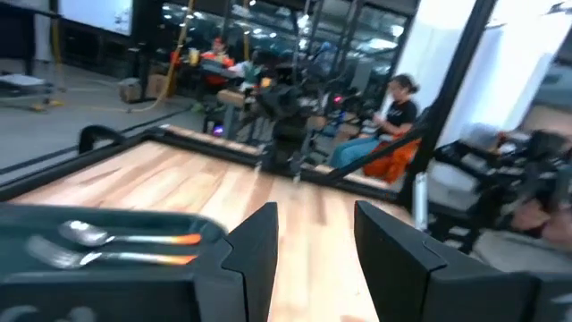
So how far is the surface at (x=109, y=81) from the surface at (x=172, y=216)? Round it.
5.0 m
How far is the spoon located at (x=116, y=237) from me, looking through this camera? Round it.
0.4 m
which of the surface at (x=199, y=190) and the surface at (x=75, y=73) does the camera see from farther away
the surface at (x=75, y=73)
